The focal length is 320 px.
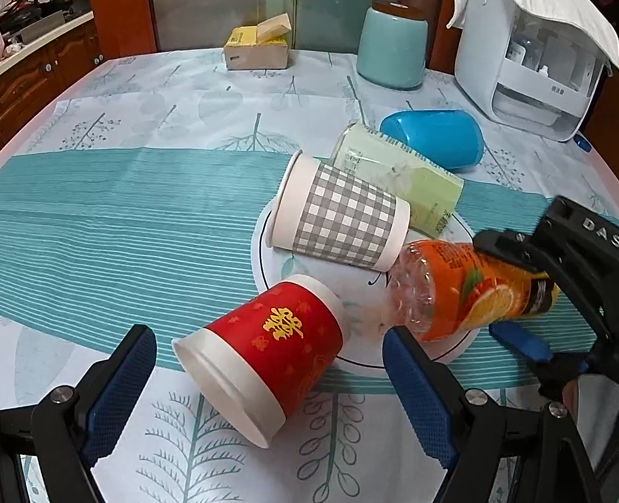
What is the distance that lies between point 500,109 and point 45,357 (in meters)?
0.657

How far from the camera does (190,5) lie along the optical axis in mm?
489

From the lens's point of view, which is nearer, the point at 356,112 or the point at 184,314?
the point at 184,314

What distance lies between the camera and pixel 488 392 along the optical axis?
7.47 inches

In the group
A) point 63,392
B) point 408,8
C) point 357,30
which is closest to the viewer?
point 63,392

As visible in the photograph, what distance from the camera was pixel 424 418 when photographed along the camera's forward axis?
0.260 ft

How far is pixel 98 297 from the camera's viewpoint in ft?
0.665

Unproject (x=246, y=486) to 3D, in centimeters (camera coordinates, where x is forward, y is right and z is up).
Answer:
(14.4, -3.0, -13.3)

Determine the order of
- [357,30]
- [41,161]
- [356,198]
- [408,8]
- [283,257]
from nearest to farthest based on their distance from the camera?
1. [356,198]
2. [283,257]
3. [41,161]
4. [408,8]
5. [357,30]

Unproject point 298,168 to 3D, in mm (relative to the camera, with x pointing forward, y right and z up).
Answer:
(199, -6, 52)

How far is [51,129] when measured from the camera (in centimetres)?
34.4

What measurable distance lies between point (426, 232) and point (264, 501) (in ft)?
0.741

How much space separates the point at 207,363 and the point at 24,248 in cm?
25.1

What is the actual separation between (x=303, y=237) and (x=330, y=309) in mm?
58

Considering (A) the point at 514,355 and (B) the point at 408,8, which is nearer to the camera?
(A) the point at 514,355

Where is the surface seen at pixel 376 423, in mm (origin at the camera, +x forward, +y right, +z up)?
(175, 44, -104)

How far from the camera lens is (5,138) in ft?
2.568

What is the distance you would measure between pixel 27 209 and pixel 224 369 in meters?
0.308

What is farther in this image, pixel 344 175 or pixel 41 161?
pixel 41 161

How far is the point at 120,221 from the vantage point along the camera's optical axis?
25.0 cm

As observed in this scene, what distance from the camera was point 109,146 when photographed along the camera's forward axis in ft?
1.041

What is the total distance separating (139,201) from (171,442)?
0.210 metres

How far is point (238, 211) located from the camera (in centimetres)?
26.8
